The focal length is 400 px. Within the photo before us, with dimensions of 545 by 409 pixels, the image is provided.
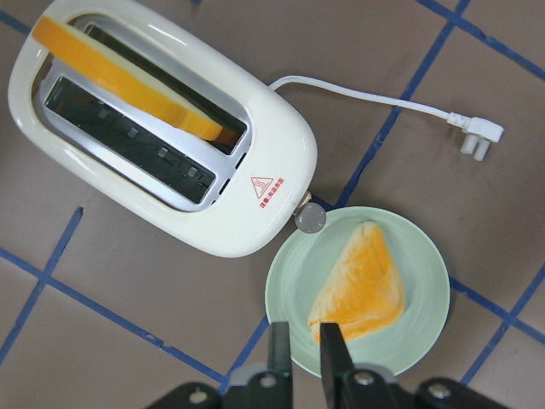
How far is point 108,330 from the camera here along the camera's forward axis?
1.508ft

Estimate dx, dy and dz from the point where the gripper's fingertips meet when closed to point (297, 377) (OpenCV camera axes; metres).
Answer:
(0.016, 0.145, 0.302)

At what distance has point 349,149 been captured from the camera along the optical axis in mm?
428

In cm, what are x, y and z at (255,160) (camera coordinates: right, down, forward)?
(-1.3, -3.1, 27.6)

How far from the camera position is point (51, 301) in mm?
457

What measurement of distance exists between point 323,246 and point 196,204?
191mm

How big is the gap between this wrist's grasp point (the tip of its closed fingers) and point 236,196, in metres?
0.14

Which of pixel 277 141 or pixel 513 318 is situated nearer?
pixel 277 141

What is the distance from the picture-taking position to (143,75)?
0.23 meters

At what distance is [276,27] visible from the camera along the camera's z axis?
41.5 cm

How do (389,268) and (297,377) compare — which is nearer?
(389,268)

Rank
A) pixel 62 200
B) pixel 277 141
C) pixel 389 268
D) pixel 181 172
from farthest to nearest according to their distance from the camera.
pixel 62 200 → pixel 389 268 → pixel 181 172 → pixel 277 141

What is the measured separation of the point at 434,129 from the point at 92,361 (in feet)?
1.54

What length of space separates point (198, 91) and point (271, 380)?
0.22 m

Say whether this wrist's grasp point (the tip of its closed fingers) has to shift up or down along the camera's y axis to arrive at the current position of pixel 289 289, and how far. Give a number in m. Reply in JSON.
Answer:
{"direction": "down", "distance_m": 0.037}

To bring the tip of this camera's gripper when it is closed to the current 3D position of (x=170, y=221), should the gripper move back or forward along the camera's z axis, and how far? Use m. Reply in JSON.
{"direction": "forward", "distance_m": 0.123}

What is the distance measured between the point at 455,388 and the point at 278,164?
0.628ft

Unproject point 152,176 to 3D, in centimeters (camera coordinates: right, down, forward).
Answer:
(-8.8, -2.0, 28.6)

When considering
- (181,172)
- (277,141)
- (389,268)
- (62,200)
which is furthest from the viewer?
(62,200)

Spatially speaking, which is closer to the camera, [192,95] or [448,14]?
[192,95]

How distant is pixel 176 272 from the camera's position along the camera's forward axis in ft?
1.48

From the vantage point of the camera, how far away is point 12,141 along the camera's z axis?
0.44m

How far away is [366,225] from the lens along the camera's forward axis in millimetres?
415

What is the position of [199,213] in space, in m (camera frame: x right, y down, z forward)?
(-0.053, 0.006, 0.281)

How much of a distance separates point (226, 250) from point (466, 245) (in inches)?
11.39

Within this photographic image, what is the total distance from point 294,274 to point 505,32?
0.34m

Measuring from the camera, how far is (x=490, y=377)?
1.493ft
